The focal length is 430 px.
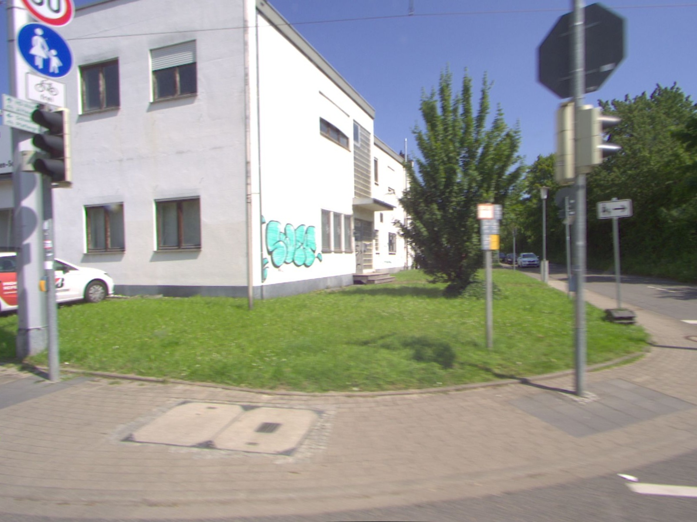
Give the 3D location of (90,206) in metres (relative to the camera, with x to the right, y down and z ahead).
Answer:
(-8.20, -1.68, 14.27)

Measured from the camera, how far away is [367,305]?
968 centimetres

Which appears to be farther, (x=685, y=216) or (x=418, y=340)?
(x=685, y=216)

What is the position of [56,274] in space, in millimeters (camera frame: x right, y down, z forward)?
(-3569, 159, 5502)

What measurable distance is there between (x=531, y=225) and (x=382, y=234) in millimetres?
41289

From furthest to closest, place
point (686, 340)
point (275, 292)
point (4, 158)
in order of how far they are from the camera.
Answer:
point (4, 158) > point (275, 292) > point (686, 340)

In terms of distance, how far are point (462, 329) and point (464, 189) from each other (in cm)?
537

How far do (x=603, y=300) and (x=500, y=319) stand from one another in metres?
7.61

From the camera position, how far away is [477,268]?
11.5m

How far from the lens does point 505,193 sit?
1069 cm

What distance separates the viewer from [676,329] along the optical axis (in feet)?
27.0

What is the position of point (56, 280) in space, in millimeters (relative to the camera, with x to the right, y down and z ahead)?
(-3600, 241, 5552)

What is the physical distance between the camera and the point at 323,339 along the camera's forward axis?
6.44 m

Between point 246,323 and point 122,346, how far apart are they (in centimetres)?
193

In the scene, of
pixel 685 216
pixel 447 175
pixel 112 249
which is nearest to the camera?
pixel 447 175

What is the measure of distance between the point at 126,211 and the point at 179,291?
3089 millimetres

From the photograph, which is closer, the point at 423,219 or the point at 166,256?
the point at 423,219

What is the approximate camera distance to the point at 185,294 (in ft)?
42.0

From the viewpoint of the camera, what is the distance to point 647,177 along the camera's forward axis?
28.0m

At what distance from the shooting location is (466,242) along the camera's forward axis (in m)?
11.7

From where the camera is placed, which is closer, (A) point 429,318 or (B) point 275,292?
(A) point 429,318

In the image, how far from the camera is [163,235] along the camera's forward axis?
43.4 feet

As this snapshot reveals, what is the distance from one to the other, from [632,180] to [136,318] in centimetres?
3187
